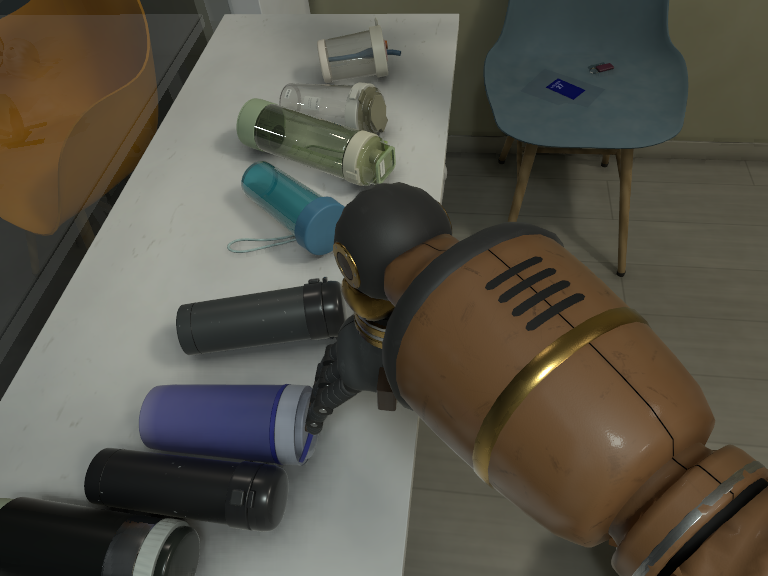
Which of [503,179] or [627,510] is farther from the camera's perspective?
[503,179]

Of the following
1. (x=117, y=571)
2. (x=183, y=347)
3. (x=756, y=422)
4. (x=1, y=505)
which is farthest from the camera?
(x=756, y=422)

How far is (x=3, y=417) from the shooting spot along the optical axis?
0.695 meters

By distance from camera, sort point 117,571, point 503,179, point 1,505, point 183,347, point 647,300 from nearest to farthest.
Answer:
point 117,571 < point 1,505 < point 183,347 < point 647,300 < point 503,179

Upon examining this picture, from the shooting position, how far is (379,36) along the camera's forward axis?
1.013m

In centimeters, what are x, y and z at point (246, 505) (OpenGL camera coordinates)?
(-12.8, -20.3, -55.4)

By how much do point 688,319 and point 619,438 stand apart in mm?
1549

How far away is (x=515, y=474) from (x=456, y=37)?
1060 millimetres

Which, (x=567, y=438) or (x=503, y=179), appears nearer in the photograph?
(x=567, y=438)

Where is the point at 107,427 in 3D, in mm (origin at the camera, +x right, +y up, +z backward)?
(-316, -160, -678)

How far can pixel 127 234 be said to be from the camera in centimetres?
87.1

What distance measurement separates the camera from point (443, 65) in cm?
109.0

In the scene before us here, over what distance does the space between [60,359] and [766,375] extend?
1.551m

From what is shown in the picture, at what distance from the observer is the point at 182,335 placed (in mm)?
687

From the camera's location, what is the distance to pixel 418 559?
4.163 ft

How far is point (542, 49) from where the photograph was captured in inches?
64.57

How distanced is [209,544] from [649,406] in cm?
49.8

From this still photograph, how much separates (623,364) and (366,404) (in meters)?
0.458

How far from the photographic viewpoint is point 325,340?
73.2cm

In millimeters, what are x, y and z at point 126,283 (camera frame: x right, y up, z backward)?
(-353, 6, -812)

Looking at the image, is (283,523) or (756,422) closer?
(283,523)

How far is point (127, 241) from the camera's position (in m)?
0.862

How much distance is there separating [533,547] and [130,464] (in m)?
0.966
